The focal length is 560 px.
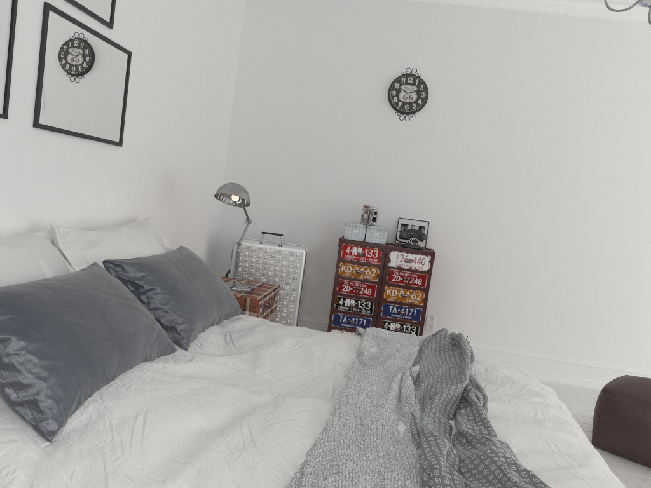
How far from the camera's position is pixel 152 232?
2916 millimetres

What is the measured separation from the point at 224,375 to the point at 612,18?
4092 millimetres

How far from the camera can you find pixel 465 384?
83.6 inches

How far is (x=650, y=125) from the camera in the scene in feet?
14.4

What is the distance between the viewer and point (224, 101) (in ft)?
14.8

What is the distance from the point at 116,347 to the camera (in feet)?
5.70

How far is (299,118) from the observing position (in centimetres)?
470

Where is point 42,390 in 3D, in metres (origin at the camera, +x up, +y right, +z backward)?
(-0.37, -0.72, -1.43)

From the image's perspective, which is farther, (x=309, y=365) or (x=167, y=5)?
(x=167, y=5)

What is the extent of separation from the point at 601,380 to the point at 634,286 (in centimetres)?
80

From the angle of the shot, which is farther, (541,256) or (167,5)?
(541,256)

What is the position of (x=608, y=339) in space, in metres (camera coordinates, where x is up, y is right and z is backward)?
(-0.77, 2.27, -4.53)

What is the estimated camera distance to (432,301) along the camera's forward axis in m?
4.67

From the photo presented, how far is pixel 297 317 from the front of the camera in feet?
15.0

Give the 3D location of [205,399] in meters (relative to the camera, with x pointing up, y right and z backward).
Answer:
(-0.49, -0.38, -1.78)

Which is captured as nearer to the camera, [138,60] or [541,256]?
[138,60]

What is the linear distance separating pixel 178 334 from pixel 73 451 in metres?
0.92

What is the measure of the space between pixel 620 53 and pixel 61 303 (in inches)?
174

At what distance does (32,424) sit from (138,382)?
1.21ft

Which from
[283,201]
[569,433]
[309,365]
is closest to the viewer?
[569,433]

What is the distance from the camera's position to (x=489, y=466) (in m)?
1.48

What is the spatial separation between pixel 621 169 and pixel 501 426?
10.7 feet

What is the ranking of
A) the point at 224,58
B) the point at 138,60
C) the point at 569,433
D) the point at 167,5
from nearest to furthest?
the point at 569,433
the point at 138,60
the point at 167,5
the point at 224,58
